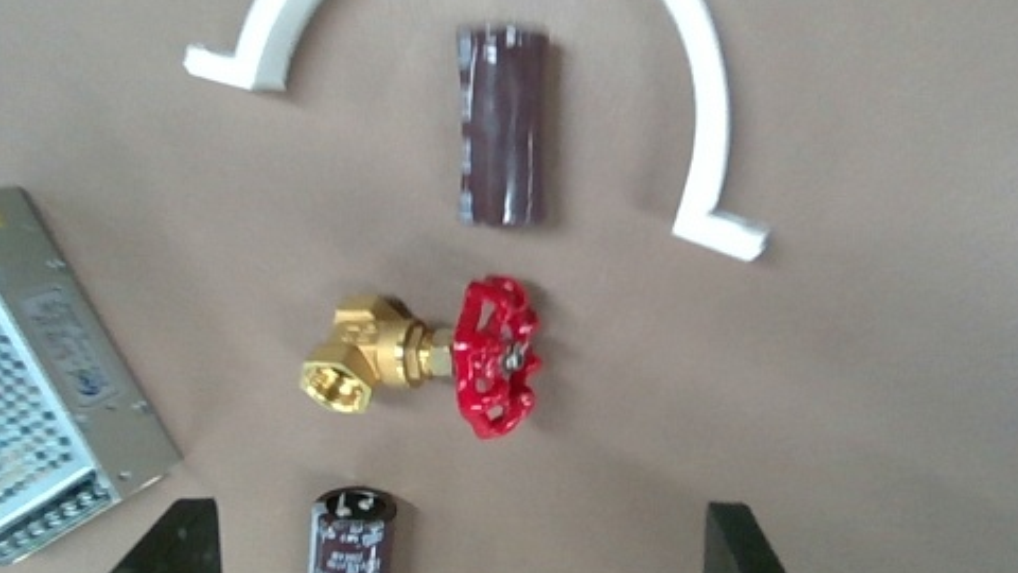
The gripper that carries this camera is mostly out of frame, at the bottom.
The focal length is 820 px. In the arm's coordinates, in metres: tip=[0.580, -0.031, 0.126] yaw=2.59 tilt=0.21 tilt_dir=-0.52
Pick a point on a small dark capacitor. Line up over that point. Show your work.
Small dark capacitor: at (353, 565)
Going straight down, the gripper lands at: (562, 378)
Offset right in the image ≈ -0.072 m
Offset up in the image ≈ -0.064 m
Image right, in the arm's axes = (cos(yaw), sin(yaw)) = (cos(2.59), sin(2.59)) = (-0.852, 0.524)
Image up, in the arm's axes = (-sin(yaw), cos(yaw)) = (-0.524, -0.852)
Move = offset right × image right + offset up × image up = -0.072 × (-0.852, 0.524) + (-0.064) × (-0.524, -0.852) = (0.095, 0.017) m
Goal = tip + move = (0.580, -0.031) + (0.095, 0.017) = (0.675, -0.014) m
Length of the move = √(0.095² + 0.017²) = 0.097 m
Lined up before moving (within 0.02 m)? 0.097 ≥ 0.02, so no
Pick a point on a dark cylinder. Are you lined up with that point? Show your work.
Dark cylinder: at (503, 128)
Going straight down, the gripper lands at: (562, 378)
Offset right in the image ≈ -0.012 m
Offset up in the image ≈ 0.086 m
Image right, in the arm's axes = (cos(yaw), sin(yaw)) = (cos(2.59), sin(2.59)) = (-0.852, 0.524)
Image up, in the arm's axes = (-sin(yaw), cos(yaw)) = (-0.524, -0.852)
Move = offset right × image right + offset up × image up = -0.012 × (-0.852, 0.524) + 0.086 × (-0.524, -0.852) = (-0.035, -0.080) m
Goal = tip + move = (0.580, -0.031) + (-0.035, -0.080) = (0.545, -0.111) m
Length of the move = √((-0.035)² + (-0.080)²) = 0.087 m
Lined up (within 0.02 m)? 0.087 ≥ 0.02, so no
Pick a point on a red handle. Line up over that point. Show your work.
Red handle: at (467, 357)
Going straight down, the gripper lands at: (562, 378)
Offset right in the image ≈ -0.020 m
Offset up in the image ≈ 0.018 m
Image right, in the arm's axes = (cos(yaw), sin(yaw)) = (cos(2.59), sin(2.59)) = (-0.852, 0.524)
Image up, in the arm's axes = (-sin(yaw), cos(yaw)) = (-0.524, -0.852)
Move = offset right × image right + offset up × image up = -0.020 × (-0.852, 0.524) + 0.018 × (-0.524, -0.852) = (0.008, -0.026) m
Goal = tip + move = (0.580, -0.031) + (0.008, -0.026) = (0.588, -0.057) m
Length of the move = √(0.008² + (-0.026)²) = 0.027 m
Lined up before moving (within 0.02 m)? 0.027 ≥ 0.02, so no
